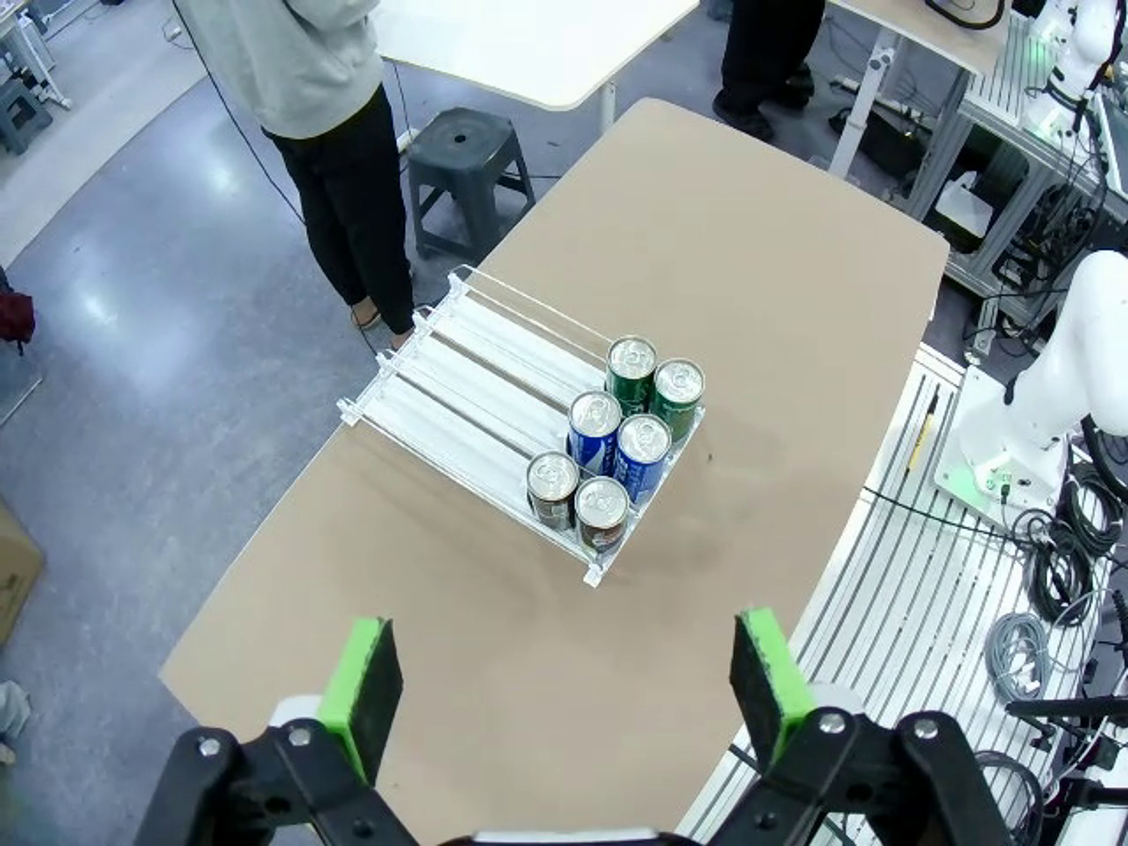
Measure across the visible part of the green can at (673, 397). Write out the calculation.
Real size ≈ 4.4 cm
Edge pixels: (655, 391), (696, 405)
Size in pixels = √((696 − 655)² + (405 − 391)²) = 43 px
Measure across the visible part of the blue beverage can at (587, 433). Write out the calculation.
Real size ≈ 4.4 cm
Edge pixels: (570, 433), (615, 433)
Size in pixels = 615 − 570 = 45 px
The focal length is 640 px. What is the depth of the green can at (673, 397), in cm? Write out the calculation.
Distance = focal length × real size / size in pixels = 640 × 4.4 / 43 = 65.5 cm
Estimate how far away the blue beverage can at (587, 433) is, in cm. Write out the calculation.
Distance = focal length × real size / size in pixels = 640 × 4.4 / 45 = 62.6 cm
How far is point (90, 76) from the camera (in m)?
2.85
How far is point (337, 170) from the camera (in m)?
1.17
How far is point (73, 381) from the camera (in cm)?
185.1
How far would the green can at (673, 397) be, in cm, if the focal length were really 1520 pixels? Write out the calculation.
Distance = focal length × real size / size in pixels = 1520 × 4.4 / 43 = 155.5 cm
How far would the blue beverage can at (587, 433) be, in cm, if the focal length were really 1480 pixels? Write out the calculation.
Distance = focal length × real size / size in pixels = 1480 × 4.4 / 45 = 144.7 cm
